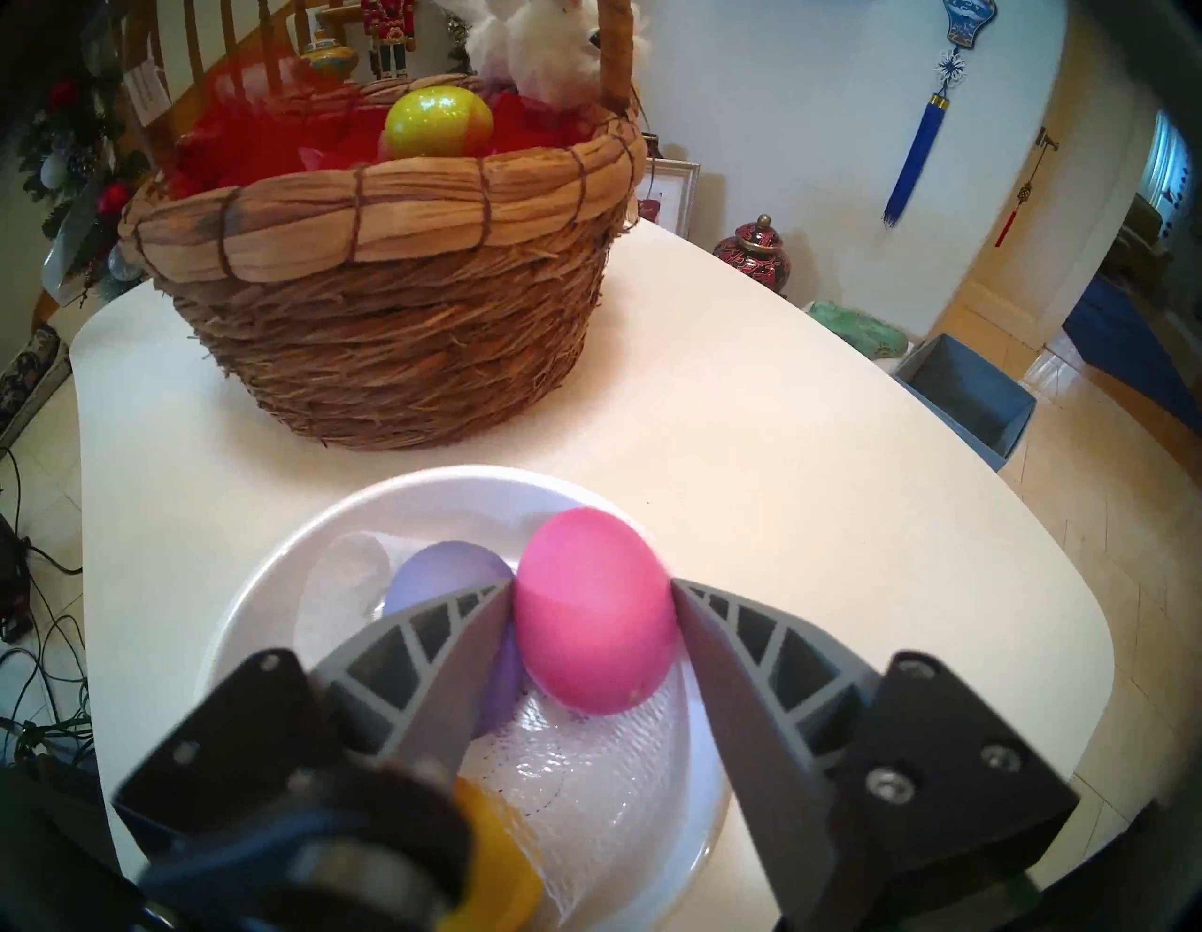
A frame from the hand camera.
Suppose the shiny yellow egg at column 432, row 121 gets carried past the handle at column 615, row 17 to its far side. Would it go left or right across the image?
Answer:
right
In the camera image, which way does the gripper travel when it goes straight from the handle over to the shiny yellow egg at column 432, row 121: left or right?
Answer:
left
Turn the image a quarter turn counterclockwise. Which of the handle or the pink egg at column 594, row 616 would then be further left?
Answer:
the handle
Suppose someone insists the handle is not closer to the camera than the pink egg at column 594, row 616. Are they wrong or right?
Answer:
right
If the robot must leave behind whichever item appears nearer the top of the photo, which of the pink egg at column 594, row 616 or the handle does it take?
Answer:
the pink egg
